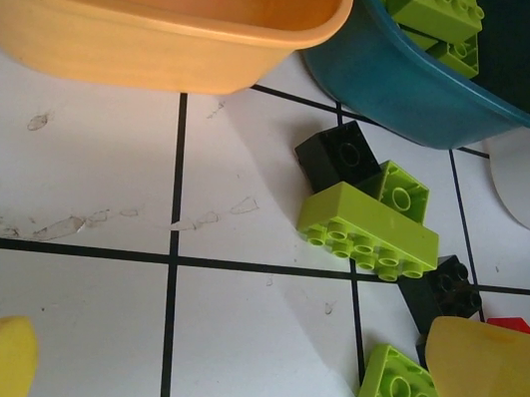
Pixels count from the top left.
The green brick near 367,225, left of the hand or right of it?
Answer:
right
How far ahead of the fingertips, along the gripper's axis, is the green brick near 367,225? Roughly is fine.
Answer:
86 millimetres
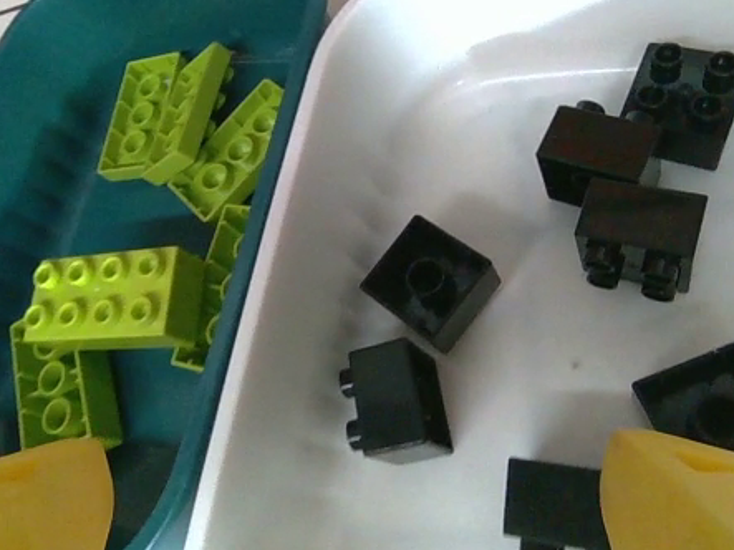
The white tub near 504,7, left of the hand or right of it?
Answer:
right
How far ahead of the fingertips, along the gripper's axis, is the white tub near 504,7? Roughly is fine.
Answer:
163 millimetres
